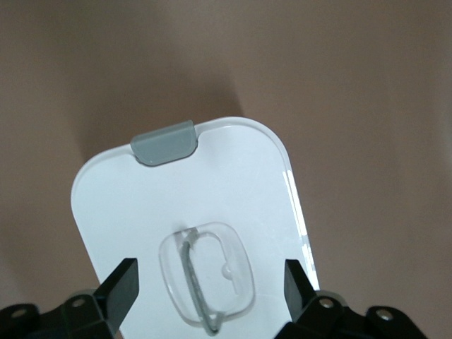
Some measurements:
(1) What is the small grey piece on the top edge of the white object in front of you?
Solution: It looks like a grey plastic clip or latch.
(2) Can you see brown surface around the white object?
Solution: Yes, there is plain brown surface around the white object.
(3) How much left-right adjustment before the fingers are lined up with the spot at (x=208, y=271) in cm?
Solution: 1.2 left
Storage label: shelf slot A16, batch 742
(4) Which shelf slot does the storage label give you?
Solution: The storage label gives shelf slot A16.
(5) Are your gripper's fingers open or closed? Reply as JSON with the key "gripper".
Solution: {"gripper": "open"}
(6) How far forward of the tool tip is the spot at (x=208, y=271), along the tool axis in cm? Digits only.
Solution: 13.9
